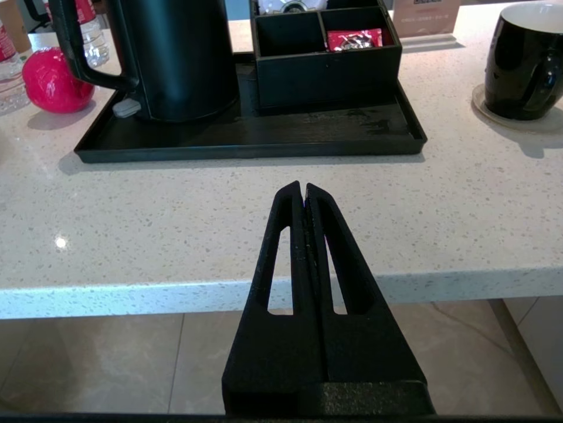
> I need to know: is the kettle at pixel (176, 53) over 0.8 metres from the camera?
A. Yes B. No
B
